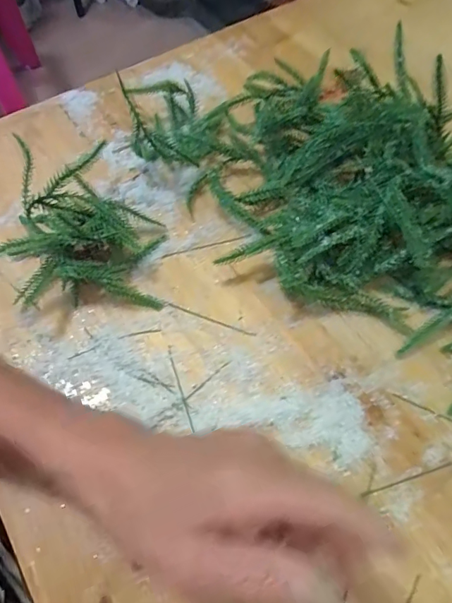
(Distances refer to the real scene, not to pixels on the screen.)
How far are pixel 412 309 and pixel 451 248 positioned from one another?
0.070 metres

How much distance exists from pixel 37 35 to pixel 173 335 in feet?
7.395

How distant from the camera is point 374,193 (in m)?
0.374

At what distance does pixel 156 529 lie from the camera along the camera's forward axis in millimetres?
197

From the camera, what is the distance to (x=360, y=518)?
0.639ft

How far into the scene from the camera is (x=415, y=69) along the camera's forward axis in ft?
1.761

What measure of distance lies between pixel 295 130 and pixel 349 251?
14.0 cm

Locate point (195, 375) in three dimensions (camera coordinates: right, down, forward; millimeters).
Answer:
(-23, 56, 343)

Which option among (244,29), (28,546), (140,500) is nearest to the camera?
(140,500)

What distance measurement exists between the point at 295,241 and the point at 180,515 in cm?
23.1

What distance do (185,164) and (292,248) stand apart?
6.24 inches

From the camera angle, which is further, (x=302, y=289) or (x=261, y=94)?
(x=261, y=94)

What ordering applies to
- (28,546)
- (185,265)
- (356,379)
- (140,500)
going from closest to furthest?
(140,500), (28,546), (356,379), (185,265)

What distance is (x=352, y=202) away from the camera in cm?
37.7

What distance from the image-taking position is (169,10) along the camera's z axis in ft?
6.491

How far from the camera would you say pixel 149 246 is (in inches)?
15.50

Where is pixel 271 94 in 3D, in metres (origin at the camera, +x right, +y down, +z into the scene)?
(0.048, -0.220, 0.475)

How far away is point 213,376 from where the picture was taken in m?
0.343

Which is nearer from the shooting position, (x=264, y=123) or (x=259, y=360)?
(x=259, y=360)

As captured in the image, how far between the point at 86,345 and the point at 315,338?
0.180 m

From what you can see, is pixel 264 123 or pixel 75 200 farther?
pixel 264 123

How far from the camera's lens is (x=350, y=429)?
326 millimetres

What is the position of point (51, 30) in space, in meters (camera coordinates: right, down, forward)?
(-0.804, -1.249, 2.014)
